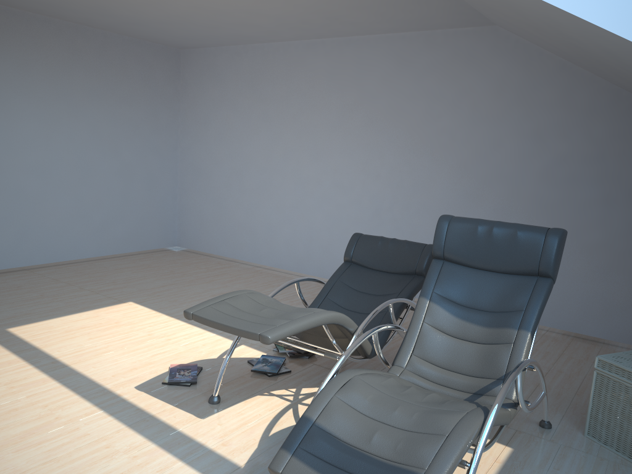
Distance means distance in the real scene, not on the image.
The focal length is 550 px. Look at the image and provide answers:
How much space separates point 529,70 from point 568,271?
1.97 m

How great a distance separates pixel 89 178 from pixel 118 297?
215 cm

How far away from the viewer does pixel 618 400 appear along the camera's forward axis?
123 inches

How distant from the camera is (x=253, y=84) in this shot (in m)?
7.22

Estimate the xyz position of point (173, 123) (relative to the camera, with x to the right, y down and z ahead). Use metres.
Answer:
(-2.08, -1.66, 8.00)

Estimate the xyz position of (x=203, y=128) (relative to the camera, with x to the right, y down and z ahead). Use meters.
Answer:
(-1.61, -1.55, 7.82)

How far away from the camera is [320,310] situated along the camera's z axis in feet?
10.2

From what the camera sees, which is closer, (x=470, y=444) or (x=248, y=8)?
(x=470, y=444)

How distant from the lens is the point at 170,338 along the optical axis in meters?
4.51

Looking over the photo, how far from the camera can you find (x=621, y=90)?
4.84 metres

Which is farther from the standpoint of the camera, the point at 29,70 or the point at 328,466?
the point at 29,70

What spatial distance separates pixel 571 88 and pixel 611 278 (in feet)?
5.89

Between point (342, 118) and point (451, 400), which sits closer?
point (451, 400)

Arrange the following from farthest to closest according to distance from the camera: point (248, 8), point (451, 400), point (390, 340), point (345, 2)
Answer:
1. point (248, 8)
2. point (345, 2)
3. point (390, 340)
4. point (451, 400)

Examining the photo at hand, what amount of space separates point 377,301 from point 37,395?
90.5 inches

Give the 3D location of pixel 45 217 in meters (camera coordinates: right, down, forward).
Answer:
(-3.26, -0.23, 6.61)

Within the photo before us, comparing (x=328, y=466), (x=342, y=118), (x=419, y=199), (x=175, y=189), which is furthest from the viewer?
(x=175, y=189)

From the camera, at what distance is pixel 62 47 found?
648 cm

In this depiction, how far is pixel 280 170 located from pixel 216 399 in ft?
13.6

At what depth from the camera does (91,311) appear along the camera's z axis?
5.09 metres

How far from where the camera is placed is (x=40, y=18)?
623cm

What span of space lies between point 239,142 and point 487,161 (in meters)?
3.41

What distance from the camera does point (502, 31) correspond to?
5372mm
